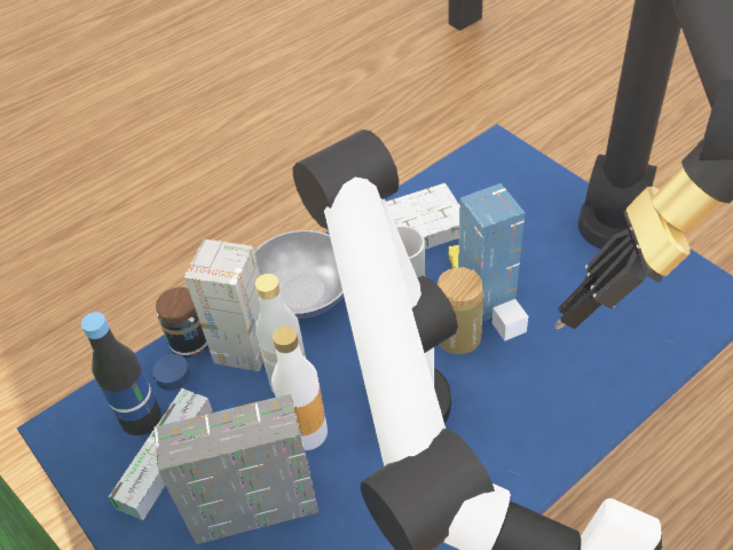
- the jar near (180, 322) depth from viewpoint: 1.3 meters
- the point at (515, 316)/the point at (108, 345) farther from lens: The point at (515, 316)
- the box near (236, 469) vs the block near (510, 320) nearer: The box
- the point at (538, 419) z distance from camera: 1.2 meters
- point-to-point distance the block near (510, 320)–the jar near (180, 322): 0.5 meters
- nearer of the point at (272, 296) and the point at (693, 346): The point at (272, 296)
